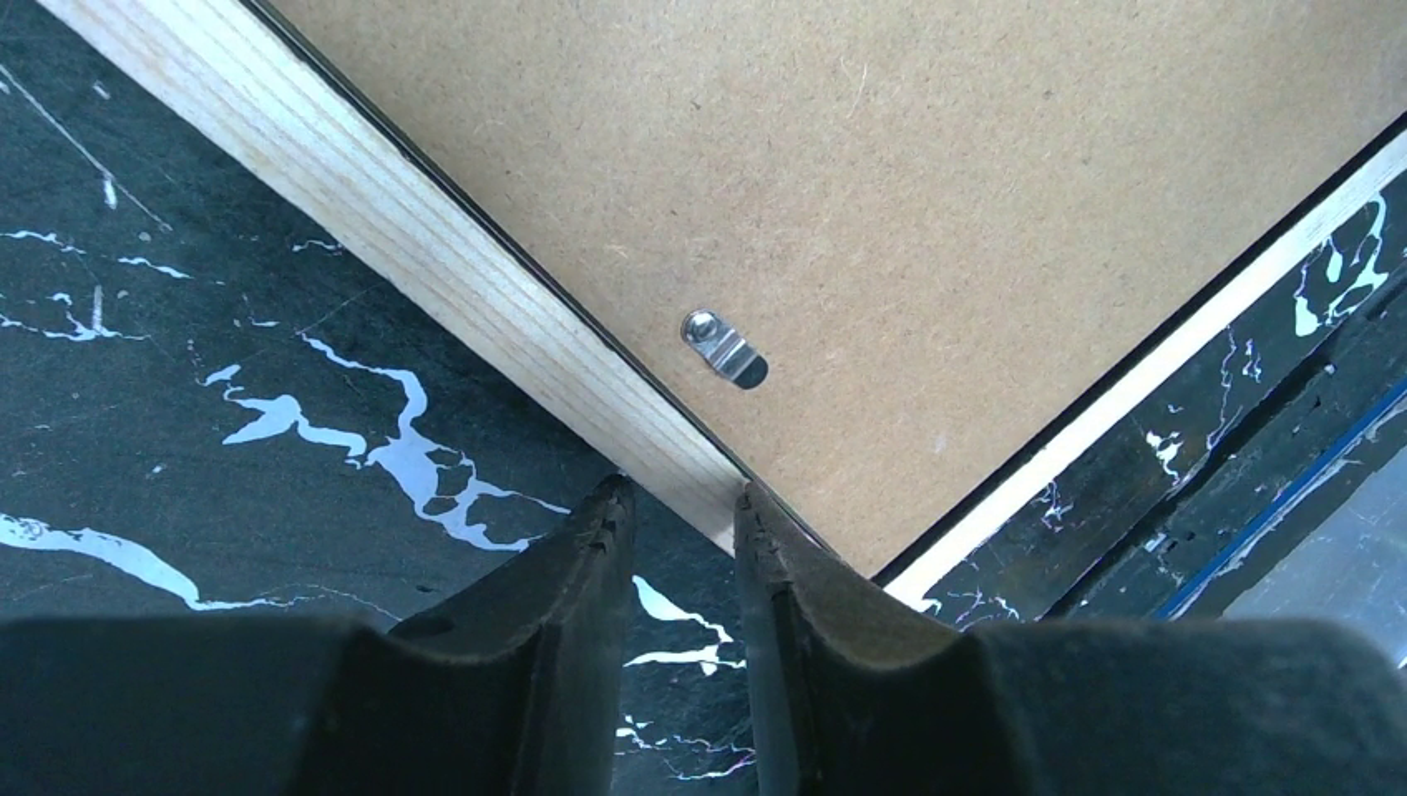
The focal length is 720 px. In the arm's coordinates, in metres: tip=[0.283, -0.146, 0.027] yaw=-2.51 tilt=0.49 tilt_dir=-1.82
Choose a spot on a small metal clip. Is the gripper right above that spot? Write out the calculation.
Small metal clip: pixel (735, 360)
Going straight down, the gripper lands at: (678, 490)
Error right in the picture ≈ 0.012 m
Error up in the picture ≈ 0.027 m
Picture right, in the arm's axes = (cos(yaw), sin(yaw)) = (cos(-2.51), sin(-2.51)) = (-0.807, -0.590)
Picture up, in the arm's axes = (-sin(yaw), cos(yaw)) = (0.590, -0.807)
Move = error right * picture right + error up * picture up = 0.012 * (-0.807, -0.590) + 0.027 * (0.590, -0.807) = (0.006, -0.029) m
New position = tip + move = (0.283, -0.146) + (0.006, -0.029) = (0.289, -0.175) m
Length of the move = sqrt(0.006^2 + (-0.029)^2) = 0.030 m
Lined up (within 0.02 m)? 0.030 >= 0.02, so no
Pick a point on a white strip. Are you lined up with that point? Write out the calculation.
White strip: pixel (1213, 315)
Going straight down, the gripper lands at: (678, 490)
Error right in the picture ≈ 0.149 m
Error up in the picture ≈ 0.015 m
Picture right, in the arm's axes = (cos(yaw), sin(yaw)) = (cos(-2.51), sin(-2.51)) = (-0.807, -0.590)
Picture up, in the arm's axes = (-sin(yaw), cos(yaw)) = (0.590, -0.807)
Move = error right * picture right + error up * picture up = 0.149 * (-0.807, -0.590) + 0.015 * (0.590, -0.807) = (-0.111, -0.100) m
New position = tip + move = (0.283, -0.146) + (-0.111, -0.100) = (0.172, -0.246) m
Length of the move = sqrt((-0.111)^2 + (-0.100)^2) = 0.149 m
Lined up (within 0.02 m)? 0.149 >= 0.02, so no
